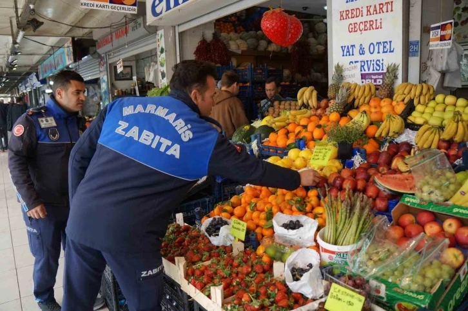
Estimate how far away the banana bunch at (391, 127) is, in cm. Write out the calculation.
Edges: (377, 129), (404, 129)
Actual span ~ 20.7 cm
Span in pixels = 404 - 377 = 27 px
Focal length ~ 380 px
Distance from the camera = focal length * actual span / span in pixels = 380 * 20.7 / 27 = 291.3 cm
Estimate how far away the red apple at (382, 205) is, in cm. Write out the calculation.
Edges: (381, 197), (381, 212)
Actual span ~ 8.2 cm
Span in pixels = 212 - 197 = 15 px
Distance from the camera = focal length * actual span / span in pixels = 380 * 8.2 / 15 = 207.7 cm
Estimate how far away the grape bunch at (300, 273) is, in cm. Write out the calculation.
Edges: (290, 270), (313, 266)
Actual span ~ 11.9 cm
Span in pixels = sqrt((313 - 290)**2 + (270 - 266)**2) = 23 px
Distance from the camera = focal length * actual span / span in pixels = 380 * 11.9 / 23 = 196.6 cm
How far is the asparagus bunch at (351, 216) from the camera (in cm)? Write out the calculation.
Edges: (348, 186), (348, 245)
Actual span ~ 31.1 cm
Span in pixels = 245 - 186 = 59 px
Distance from the camera = focal length * actual span / span in pixels = 380 * 31.1 / 59 = 200.3 cm
